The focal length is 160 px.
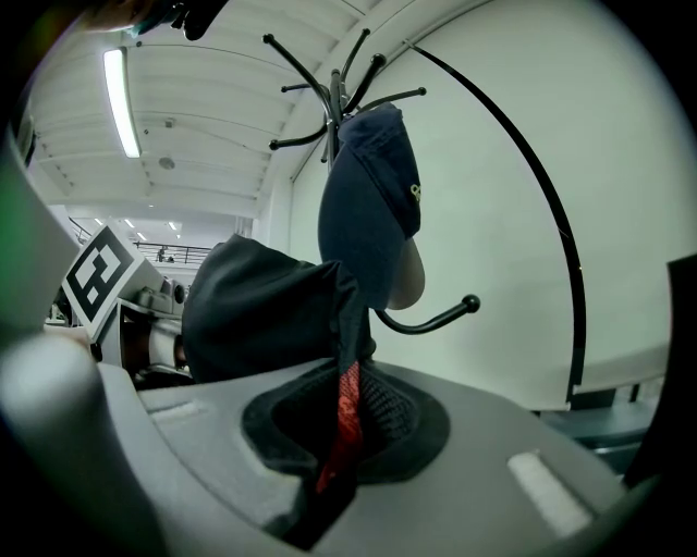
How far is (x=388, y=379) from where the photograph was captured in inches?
2.96

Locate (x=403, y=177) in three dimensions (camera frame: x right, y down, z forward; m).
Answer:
(0.042, -0.078, 0.114)

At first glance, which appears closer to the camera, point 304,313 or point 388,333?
point 304,313

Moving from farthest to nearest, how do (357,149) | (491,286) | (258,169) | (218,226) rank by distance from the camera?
1. (218,226)
2. (258,169)
3. (491,286)
4. (357,149)

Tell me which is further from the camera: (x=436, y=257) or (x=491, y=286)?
(x=436, y=257)

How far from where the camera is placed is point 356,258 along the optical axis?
0.13m

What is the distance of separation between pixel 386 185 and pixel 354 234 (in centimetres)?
4.7

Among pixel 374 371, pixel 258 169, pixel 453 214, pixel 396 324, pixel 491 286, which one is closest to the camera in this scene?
pixel 374 371

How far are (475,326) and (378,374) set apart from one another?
1.404ft

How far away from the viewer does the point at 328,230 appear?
11.2 centimetres

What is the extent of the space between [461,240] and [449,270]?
0.299ft

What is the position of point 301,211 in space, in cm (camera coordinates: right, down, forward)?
(-46.0, -61.5, 144.6)

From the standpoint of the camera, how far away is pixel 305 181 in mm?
1461

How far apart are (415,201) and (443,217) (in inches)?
16.66

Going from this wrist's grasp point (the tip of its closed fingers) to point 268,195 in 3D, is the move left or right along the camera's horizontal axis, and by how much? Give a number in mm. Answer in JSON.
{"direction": "left", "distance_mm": 1121}

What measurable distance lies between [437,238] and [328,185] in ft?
1.51

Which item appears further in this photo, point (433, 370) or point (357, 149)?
point (433, 370)

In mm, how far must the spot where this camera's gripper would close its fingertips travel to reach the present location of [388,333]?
519

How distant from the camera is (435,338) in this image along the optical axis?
44.4 cm

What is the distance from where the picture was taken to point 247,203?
240.6 cm

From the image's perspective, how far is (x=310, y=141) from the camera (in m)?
0.25

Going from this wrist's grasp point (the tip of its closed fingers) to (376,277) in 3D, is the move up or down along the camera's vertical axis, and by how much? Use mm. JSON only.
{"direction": "up", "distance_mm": 52}

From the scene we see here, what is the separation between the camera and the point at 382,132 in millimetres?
104

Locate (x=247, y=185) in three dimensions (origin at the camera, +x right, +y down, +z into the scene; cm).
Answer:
(-159.7, -143.2, 212.6)

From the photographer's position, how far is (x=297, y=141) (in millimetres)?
243

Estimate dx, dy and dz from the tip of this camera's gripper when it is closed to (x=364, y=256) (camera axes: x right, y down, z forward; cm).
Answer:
(1.8, -7.0, 2.1)

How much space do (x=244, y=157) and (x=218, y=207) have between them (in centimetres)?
103.9
